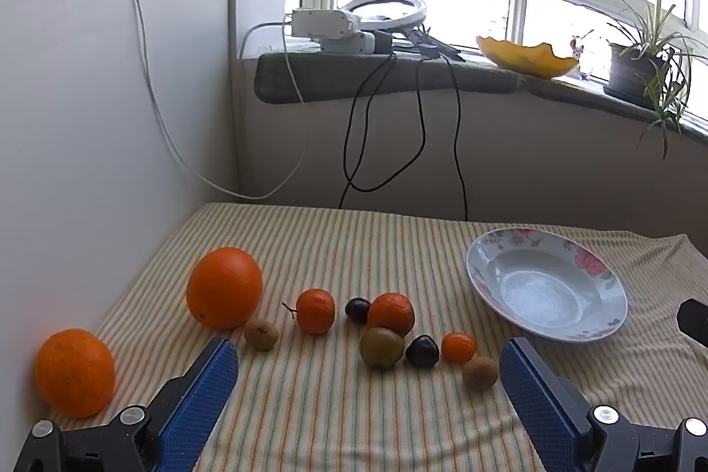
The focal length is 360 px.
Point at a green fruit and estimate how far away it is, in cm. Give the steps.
Pixel: (380, 344)
Edges: (378, 369), (384, 328)
Apparent size = √((384 - 378)² + (369 - 328)²) = 41 px
Physical size ≈ 3.1 cm
Depth = focal length × physical size / apparent size = 360 × 3.1 / 41 = 27.2 cm
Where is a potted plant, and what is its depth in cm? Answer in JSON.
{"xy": [651, 69], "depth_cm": 42.0}
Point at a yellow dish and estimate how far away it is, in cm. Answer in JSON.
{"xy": [538, 61], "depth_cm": 46.9}
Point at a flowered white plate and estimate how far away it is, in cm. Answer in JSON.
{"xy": [538, 279], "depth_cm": 35.4}
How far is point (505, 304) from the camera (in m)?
0.32
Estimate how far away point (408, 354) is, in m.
0.26
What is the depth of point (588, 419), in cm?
6.4
